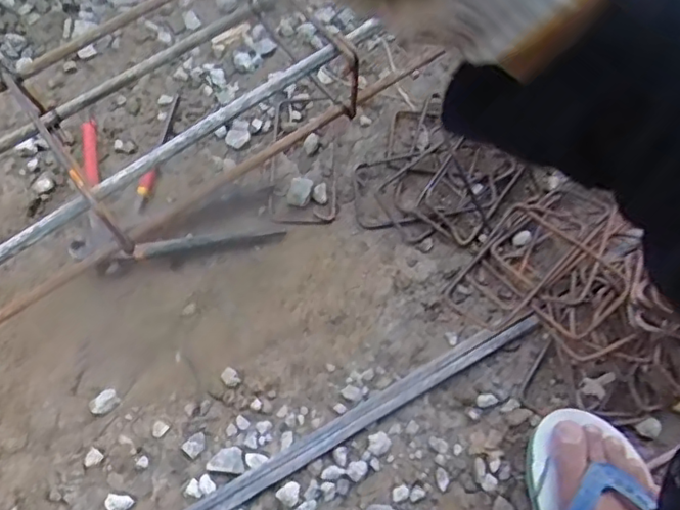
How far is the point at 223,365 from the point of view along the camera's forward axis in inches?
24.49

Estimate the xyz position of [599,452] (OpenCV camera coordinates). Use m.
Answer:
(0.222, 0.169, 0.551)

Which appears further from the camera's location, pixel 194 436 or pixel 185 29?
pixel 185 29

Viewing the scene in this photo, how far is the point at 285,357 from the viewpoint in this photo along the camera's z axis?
62.4 centimetres

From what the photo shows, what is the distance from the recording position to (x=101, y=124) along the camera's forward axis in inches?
27.95

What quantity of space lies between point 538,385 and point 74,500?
0.458 meters

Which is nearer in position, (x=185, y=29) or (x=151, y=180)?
(x=151, y=180)

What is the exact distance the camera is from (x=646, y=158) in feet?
0.937

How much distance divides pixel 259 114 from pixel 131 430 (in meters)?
0.372

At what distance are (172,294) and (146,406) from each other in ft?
0.379

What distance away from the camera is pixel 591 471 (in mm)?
527

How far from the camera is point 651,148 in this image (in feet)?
0.914

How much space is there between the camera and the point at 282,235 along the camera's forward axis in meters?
0.669

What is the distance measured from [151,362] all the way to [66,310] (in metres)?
0.108

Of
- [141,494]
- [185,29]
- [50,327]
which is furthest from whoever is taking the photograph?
[185,29]

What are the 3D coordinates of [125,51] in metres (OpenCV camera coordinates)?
(-0.261, -0.247, 0.745)

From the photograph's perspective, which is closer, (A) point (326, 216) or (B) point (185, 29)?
(A) point (326, 216)

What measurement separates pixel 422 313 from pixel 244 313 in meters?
0.182

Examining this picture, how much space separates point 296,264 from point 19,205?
31.0 centimetres

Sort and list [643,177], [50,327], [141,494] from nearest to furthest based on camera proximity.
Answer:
[643,177] → [141,494] → [50,327]

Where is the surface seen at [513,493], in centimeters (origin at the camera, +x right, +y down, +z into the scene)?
(15.6, 21.5, 57.5)

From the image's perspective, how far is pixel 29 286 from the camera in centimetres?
63.8

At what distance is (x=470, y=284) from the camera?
2.127 ft
